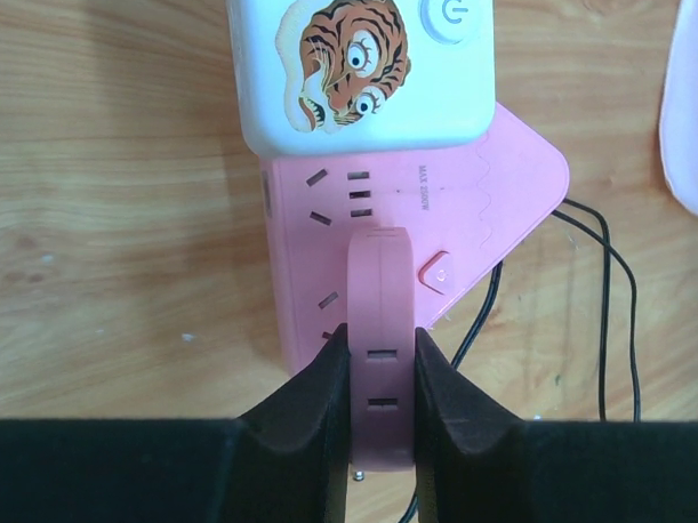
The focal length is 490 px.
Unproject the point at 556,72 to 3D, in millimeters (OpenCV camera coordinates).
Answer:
(108, -98, 248)

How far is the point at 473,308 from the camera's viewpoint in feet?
0.790

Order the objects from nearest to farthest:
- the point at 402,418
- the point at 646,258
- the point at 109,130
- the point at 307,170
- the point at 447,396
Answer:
the point at 447,396 < the point at 402,418 < the point at 307,170 < the point at 109,130 < the point at 646,258

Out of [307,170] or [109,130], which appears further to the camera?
[109,130]

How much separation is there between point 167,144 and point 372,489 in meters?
0.172

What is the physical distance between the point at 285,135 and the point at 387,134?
0.081ft

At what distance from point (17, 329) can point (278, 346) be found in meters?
0.086

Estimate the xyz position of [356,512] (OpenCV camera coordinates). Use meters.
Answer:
(0.004, 0.115, 0.225)

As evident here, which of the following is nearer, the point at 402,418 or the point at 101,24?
the point at 402,418

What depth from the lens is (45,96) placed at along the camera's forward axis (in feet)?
0.518

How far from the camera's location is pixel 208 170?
181 mm

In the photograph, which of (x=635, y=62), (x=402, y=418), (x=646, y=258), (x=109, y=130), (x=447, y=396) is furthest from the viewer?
(x=646, y=258)

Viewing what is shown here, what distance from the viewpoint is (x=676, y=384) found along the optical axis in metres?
0.329

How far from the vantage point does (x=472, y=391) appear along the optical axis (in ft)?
0.294

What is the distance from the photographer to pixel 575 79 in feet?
0.832

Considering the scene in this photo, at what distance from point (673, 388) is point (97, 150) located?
372 millimetres

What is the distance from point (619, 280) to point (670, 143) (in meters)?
0.091

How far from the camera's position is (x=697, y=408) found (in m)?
0.346

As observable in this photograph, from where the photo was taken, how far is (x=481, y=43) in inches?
4.62

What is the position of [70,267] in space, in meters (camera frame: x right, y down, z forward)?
(-0.090, 0.002, 0.166)

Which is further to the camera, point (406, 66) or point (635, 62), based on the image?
point (635, 62)

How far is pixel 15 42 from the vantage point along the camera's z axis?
0.503 feet

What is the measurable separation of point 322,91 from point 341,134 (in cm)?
1.0
